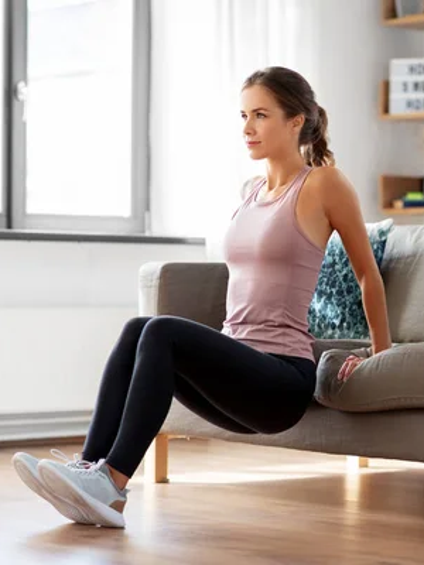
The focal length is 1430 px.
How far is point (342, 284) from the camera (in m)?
4.039
